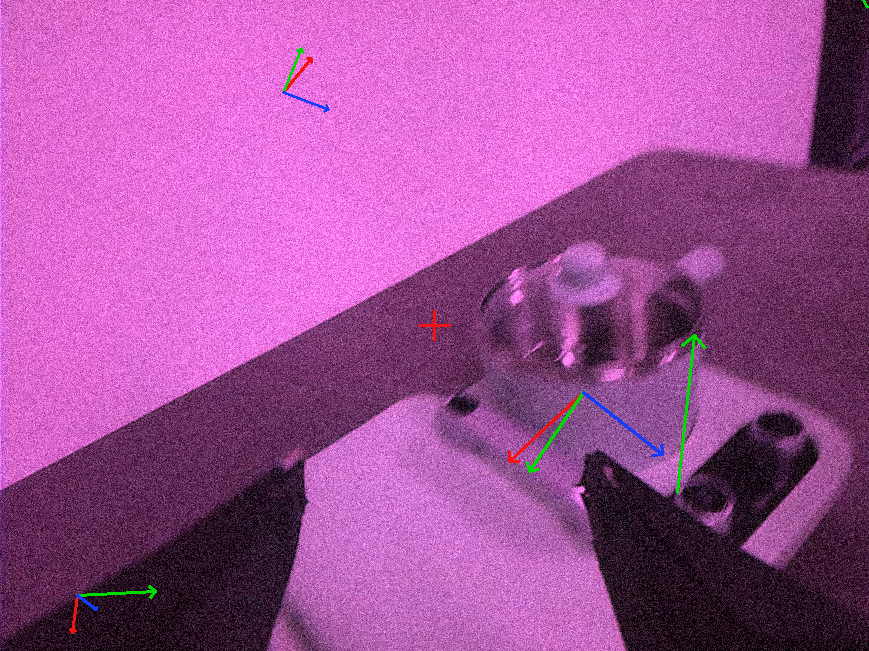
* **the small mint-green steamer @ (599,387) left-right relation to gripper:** right
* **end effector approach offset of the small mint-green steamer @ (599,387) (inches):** 9.4
